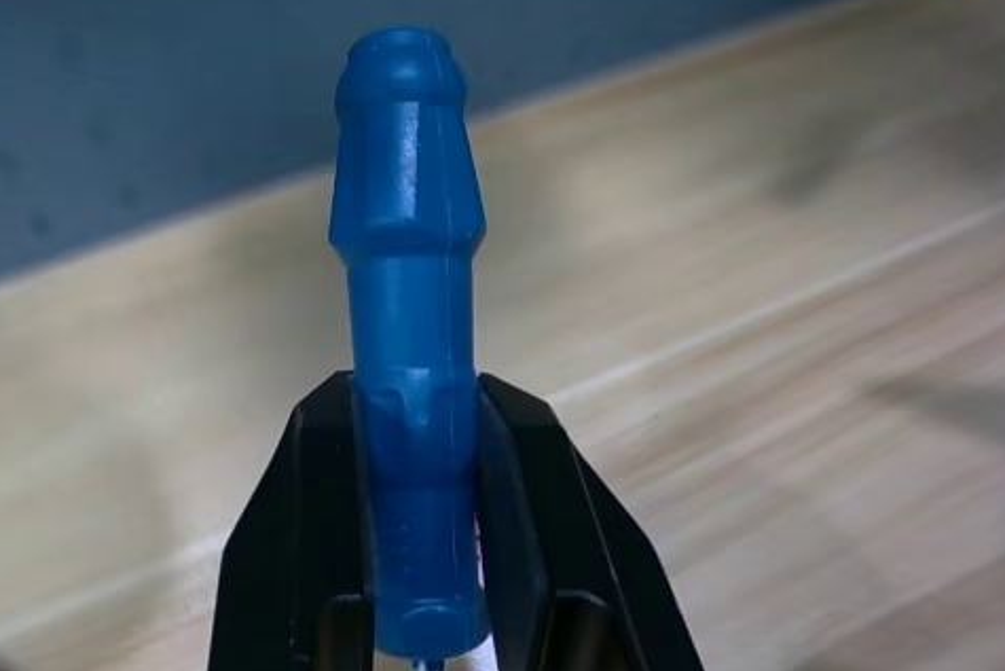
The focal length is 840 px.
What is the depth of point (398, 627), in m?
0.12
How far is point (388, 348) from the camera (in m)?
0.12
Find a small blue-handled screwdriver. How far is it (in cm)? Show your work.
Position in the image: (407, 356)
Edge pixels: (404, 30), (413, 661)
Apparent span = √((413 − 404)² + (661 − 30)²) = 631 px
Real span ≈ 9.2 cm
Depth = focal length × real span ÷ apparent span = 840 × 9.2 ÷ 631 = 12.2 cm
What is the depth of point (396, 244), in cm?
11.8
